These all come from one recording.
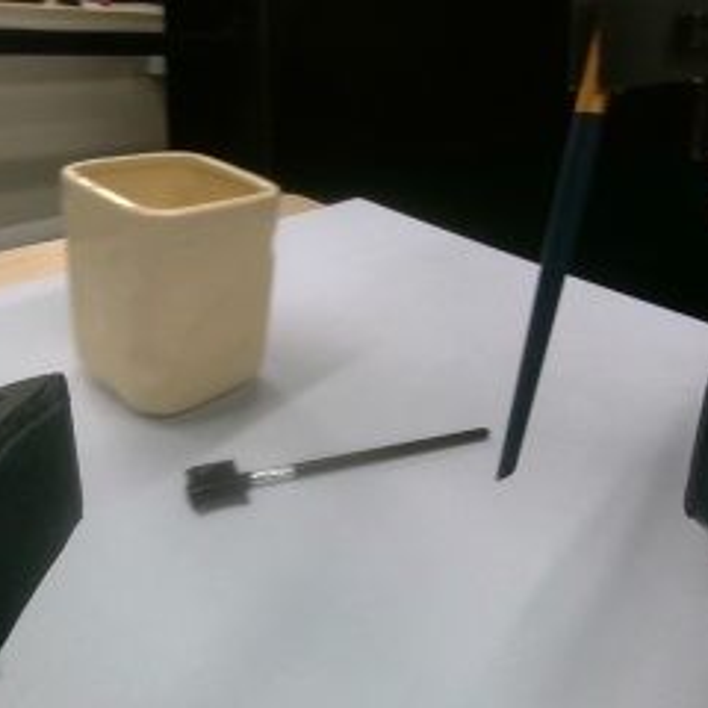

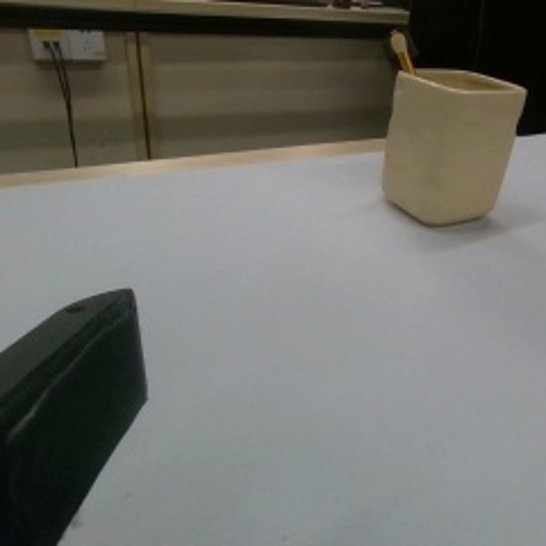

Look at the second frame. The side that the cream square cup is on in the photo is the right.
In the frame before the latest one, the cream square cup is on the left.
